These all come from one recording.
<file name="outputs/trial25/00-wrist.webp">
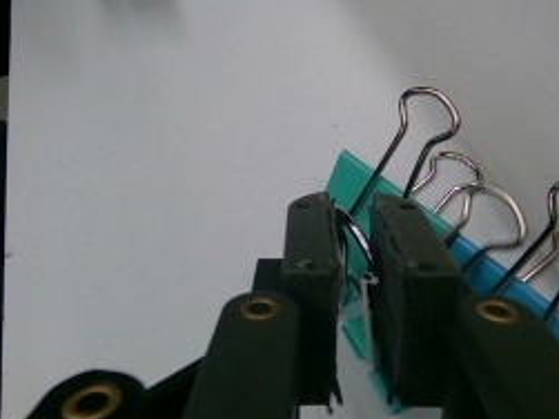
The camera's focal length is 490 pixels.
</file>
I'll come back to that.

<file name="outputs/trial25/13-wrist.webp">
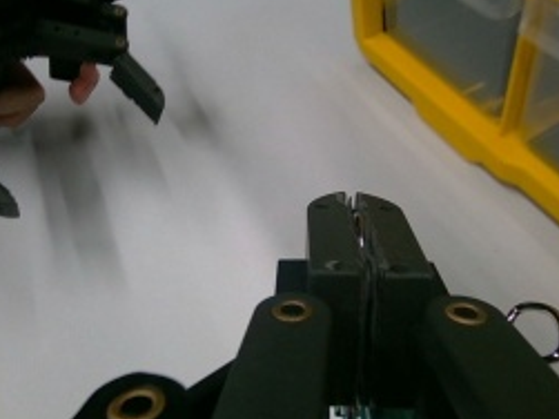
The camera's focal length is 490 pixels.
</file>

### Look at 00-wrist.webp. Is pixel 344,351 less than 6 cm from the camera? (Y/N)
N

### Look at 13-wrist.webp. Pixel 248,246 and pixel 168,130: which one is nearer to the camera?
Pixel 248,246.

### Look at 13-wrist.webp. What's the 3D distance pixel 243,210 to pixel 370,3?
That's roughly 15.4 cm.

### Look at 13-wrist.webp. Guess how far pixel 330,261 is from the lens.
I'd estimate 8.2 cm.

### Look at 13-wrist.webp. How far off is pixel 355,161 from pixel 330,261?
It's about 21.3 cm.

